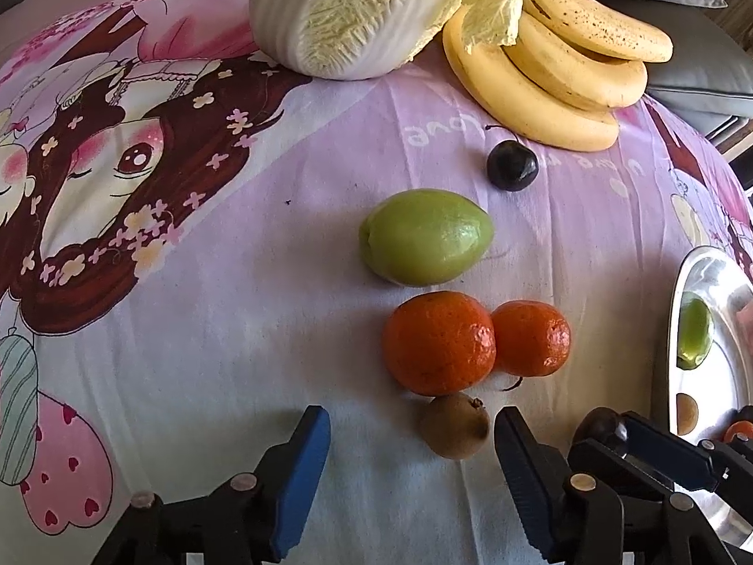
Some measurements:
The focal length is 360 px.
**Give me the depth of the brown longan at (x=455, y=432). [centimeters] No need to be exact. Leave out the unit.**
12

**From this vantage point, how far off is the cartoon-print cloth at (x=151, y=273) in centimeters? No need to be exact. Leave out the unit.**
12

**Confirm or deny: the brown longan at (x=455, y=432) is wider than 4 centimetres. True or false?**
false

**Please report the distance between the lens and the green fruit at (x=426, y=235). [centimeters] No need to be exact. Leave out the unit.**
12

